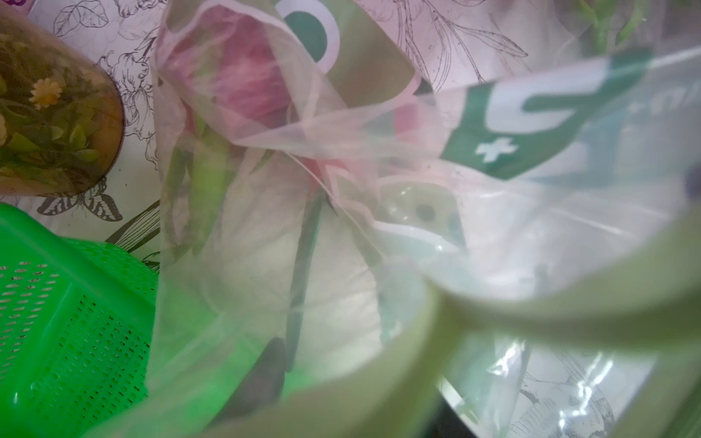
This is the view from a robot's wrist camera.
Roughly how far is pixel 150,176 from pixel 297,418 in the actual scene, in cm?
26.9 centimetres

Camera-wise, pixel 297,418 or pixel 141,42, which is closer?
Pixel 297,418

I'd like the distance from the camera to pixel 145,91. I need it in cm.
25.4 centimetres

What distance is pixel 520,397 from the camera at, in cm?
22.7 centimetres

Quick one: pixel 127,319 or pixel 74,162, which is farther out from the camera?
Pixel 74,162

What distance separates pixel 127,319 from pixel 520,397, in cm?
32.2 centimetres

